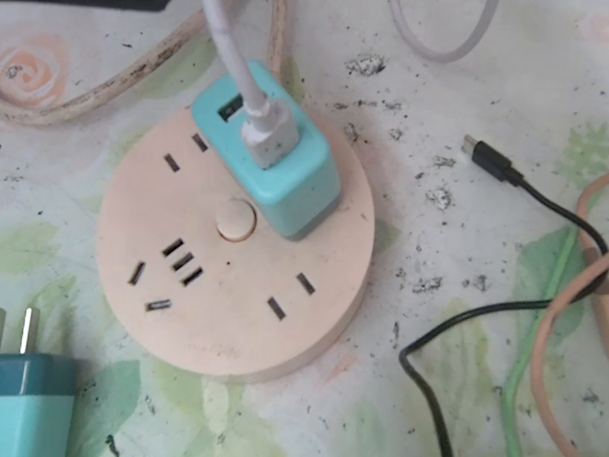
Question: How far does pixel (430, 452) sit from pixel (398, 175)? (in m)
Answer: 0.103 metres

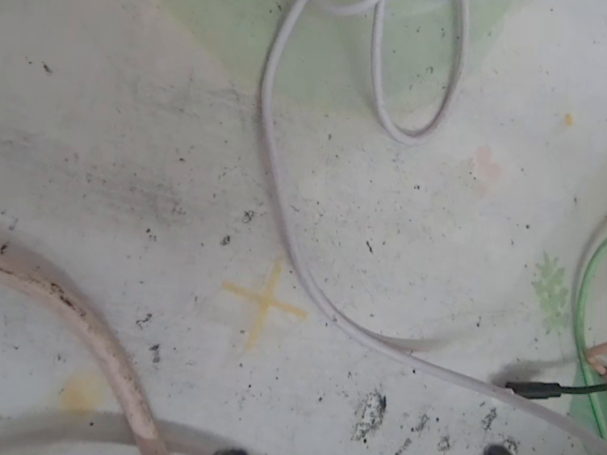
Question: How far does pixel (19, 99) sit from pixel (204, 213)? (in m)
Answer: 0.067 metres

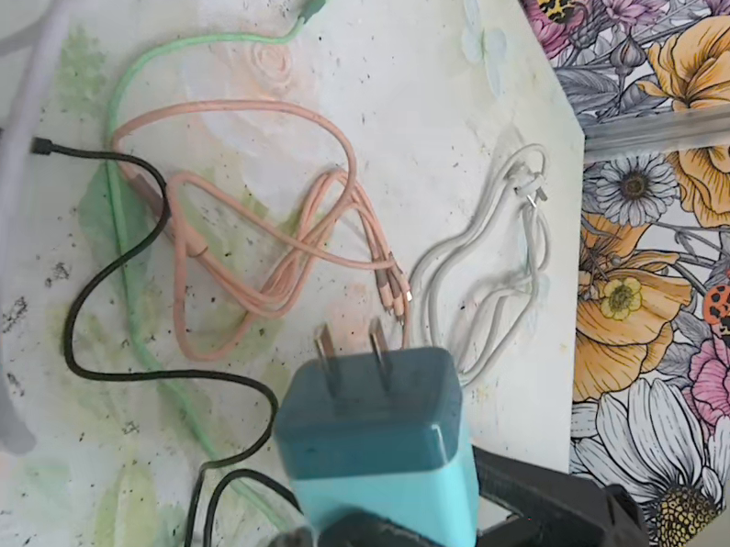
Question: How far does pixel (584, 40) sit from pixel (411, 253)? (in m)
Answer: 0.482 metres

